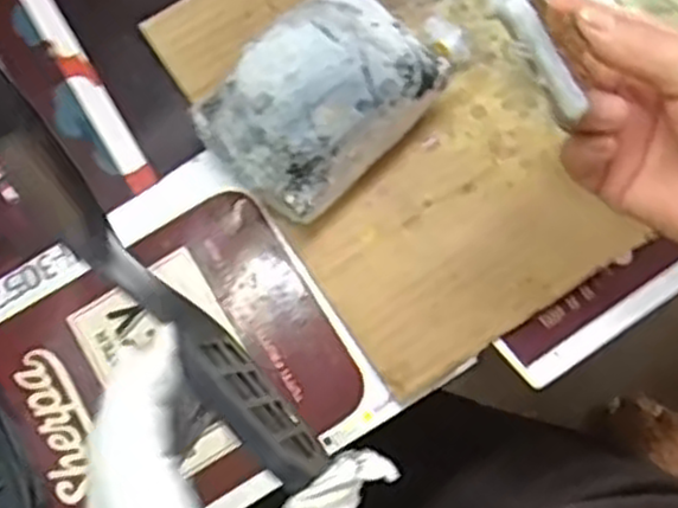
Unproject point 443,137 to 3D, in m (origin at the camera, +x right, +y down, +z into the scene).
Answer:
(0.056, -0.063, 0.471)

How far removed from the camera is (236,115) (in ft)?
1.385

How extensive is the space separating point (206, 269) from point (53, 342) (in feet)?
0.295

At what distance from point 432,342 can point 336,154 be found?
0.107 meters

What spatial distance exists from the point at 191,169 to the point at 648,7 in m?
0.258

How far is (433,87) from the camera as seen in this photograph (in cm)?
44.4

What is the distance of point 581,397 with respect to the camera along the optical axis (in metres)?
1.037

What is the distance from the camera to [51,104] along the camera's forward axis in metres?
0.487

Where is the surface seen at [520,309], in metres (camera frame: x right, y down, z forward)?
(0.091, 0.028, 0.445)

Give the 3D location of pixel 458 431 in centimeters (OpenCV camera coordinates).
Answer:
(8.2, 12.3, 61.0)

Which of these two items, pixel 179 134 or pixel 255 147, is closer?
pixel 255 147

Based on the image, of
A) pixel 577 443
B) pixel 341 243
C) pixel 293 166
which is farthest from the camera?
pixel 577 443

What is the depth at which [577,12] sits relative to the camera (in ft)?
1.146

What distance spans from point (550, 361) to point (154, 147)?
0.781ft

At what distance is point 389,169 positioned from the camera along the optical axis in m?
0.463

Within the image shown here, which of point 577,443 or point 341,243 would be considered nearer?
point 341,243

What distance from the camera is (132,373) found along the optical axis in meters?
0.250

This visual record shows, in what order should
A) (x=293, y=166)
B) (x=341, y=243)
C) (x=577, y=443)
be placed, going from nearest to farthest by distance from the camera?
(x=293, y=166), (x=341, y=243), (x=577, y=443)

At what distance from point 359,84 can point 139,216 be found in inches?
5.52

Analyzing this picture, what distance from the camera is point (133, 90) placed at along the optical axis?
0.488m

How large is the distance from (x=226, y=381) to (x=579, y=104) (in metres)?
0.168

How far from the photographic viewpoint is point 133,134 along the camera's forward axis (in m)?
0.480
